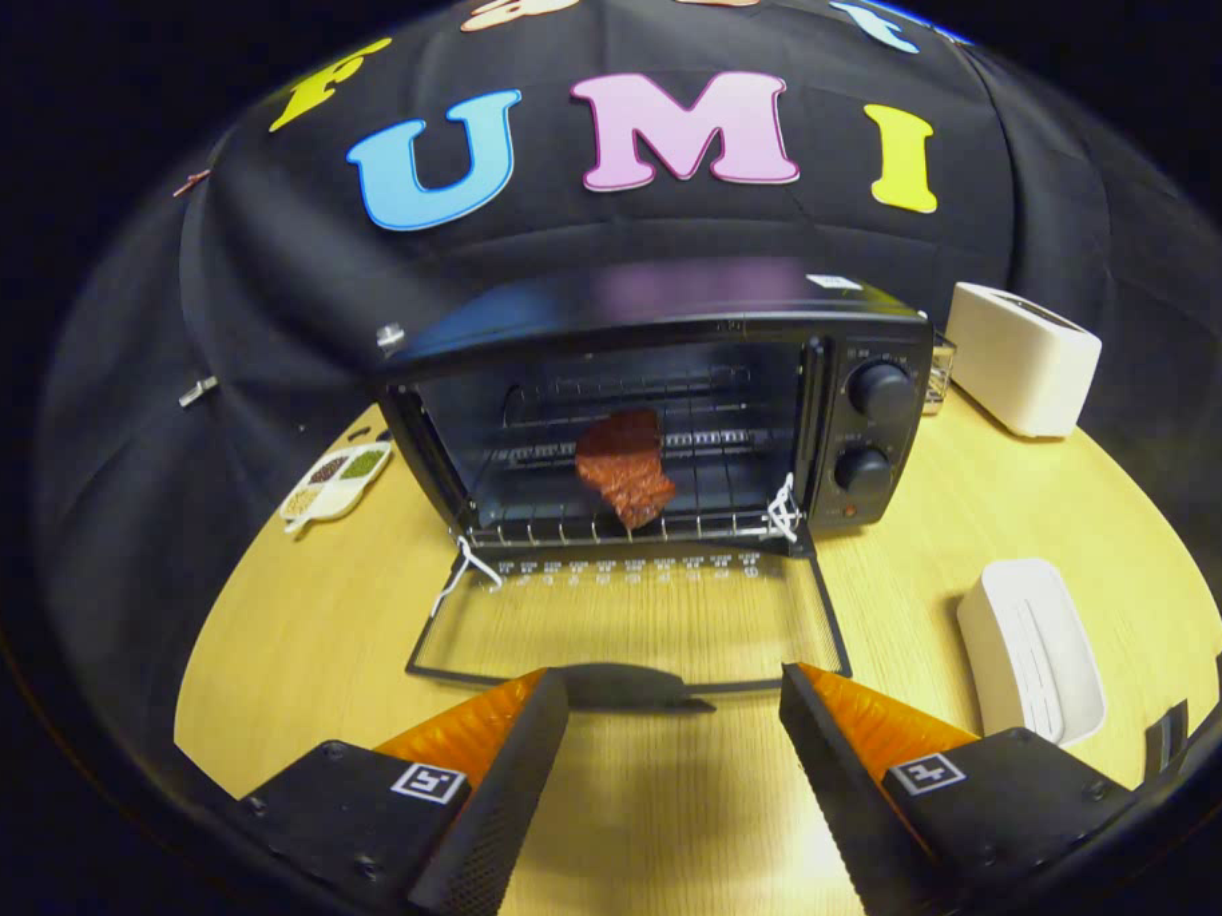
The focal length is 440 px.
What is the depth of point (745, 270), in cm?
29.1
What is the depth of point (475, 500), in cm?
31.2
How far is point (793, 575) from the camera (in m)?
0.292
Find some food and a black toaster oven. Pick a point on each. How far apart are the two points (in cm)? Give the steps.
Food: at (621, 472), depth ≈ 27.0 cm
Black toaster oven: at (781, 459), depth ≈ 29.6 cm
Offset in the image plane ≈ 10.9 cm
Depth offset = 29.6 - 27.0 = 2.6 cm
Total distance = √(offset in the image plane² + depth offset²) = √(10.9² + 2.6²) = 11.2 cm
